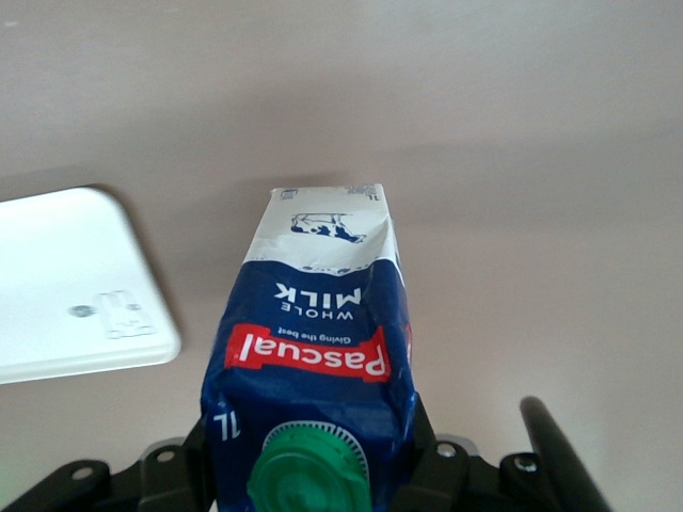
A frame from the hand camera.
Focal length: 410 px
Question: Checking: how far is the milk at (315, 310) from my camera right now?
Answer: Roughly 15.6 cm.

Question: For this image, is the camera closer to the spot at (530, 218) or not, when compared with the spot at (654, 346)?
Answer: Yes.

Question: Could you check which is nearer to the camera, the spot at (438, 322) or the spot at (560, 170)?
Answer: The spot at (560, 170).

